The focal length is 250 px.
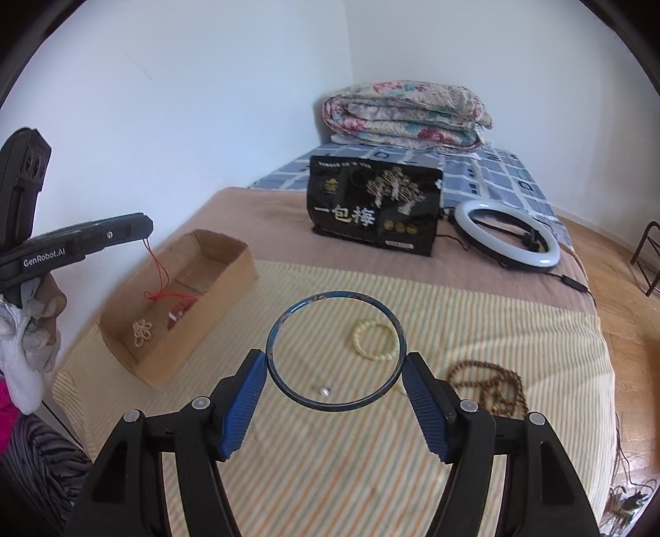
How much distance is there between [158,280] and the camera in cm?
38.9

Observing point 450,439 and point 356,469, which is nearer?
point 450,439

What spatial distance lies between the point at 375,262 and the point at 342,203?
0.120 metres

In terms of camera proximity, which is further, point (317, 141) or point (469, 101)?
point (317, 141)

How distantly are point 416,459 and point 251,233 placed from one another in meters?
0.498

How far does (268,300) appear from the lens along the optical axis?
0.371 metres

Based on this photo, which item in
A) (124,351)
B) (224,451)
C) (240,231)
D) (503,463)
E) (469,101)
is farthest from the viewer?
(469,101)

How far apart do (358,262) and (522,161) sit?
57.60 inches

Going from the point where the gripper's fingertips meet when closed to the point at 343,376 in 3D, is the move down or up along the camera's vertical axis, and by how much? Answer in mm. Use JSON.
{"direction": "down", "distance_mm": 65}

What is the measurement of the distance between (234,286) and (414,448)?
1.046 ft

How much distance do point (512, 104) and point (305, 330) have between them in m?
1.605

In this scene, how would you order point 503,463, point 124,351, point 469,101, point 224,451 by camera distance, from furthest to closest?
point 469,101 → point 124,351 → point 503,463 → point 224,451

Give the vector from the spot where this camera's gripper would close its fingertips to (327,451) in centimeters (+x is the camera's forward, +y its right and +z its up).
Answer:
(8.7, -0.6, -12.8)

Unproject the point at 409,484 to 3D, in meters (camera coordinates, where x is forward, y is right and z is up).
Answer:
(0.182, 0.074, -0.190)

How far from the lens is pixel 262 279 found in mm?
406

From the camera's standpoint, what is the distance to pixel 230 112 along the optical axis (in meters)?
0.612

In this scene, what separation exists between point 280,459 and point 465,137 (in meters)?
1.190

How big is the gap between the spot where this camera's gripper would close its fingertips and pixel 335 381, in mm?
159

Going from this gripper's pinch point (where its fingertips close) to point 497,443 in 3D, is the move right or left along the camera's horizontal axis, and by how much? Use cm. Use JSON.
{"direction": "right", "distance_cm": 5.1}

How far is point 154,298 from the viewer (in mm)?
386

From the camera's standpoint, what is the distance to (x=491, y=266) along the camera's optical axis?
1.252 feet

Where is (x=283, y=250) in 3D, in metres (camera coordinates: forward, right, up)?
(0.462, -0.090, 0.068)

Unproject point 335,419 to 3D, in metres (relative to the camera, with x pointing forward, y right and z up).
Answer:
(0.241, 0.004, -0.138)

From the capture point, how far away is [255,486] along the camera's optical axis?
7.44 inches

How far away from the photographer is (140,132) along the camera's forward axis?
15.41 inches

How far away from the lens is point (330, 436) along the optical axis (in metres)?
0.228
